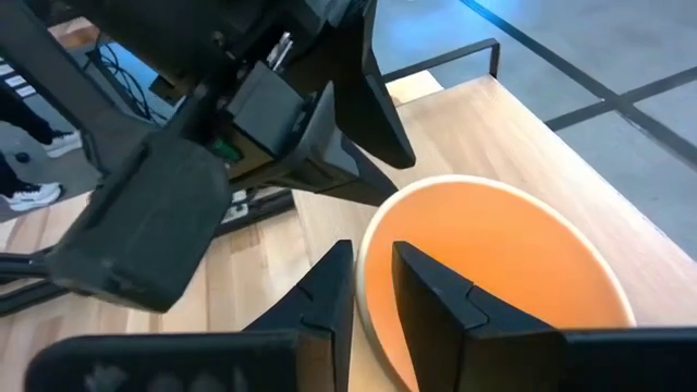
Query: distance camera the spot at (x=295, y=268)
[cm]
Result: approx. 40.5 centimetres
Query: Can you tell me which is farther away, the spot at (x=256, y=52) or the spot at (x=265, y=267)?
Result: the spot at (x=265, y=267)
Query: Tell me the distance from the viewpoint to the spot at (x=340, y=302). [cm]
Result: approx. 6.9 centimetres
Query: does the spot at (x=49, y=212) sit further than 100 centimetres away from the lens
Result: no
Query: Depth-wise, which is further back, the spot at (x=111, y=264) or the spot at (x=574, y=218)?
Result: the spot at (x=574, y=218)
